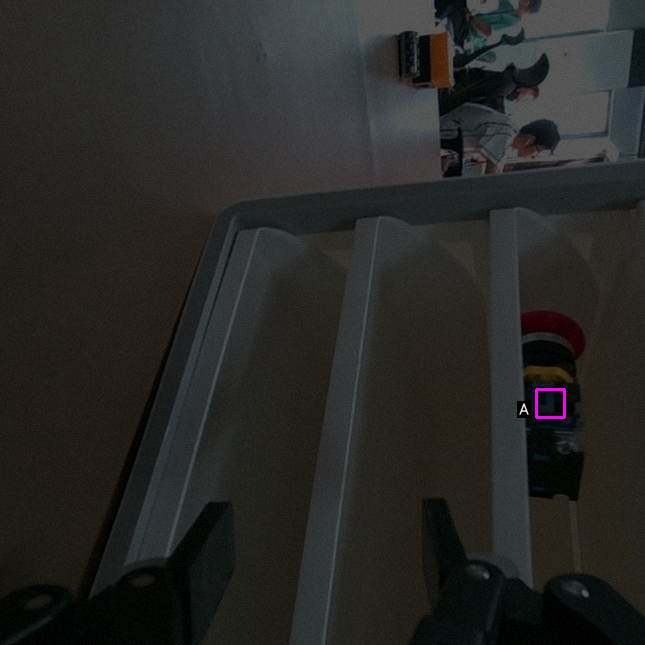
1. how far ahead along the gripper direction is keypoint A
4.1 cm
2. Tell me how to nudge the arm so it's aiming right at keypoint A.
right: 8.4 cm, up: 2.9 cm
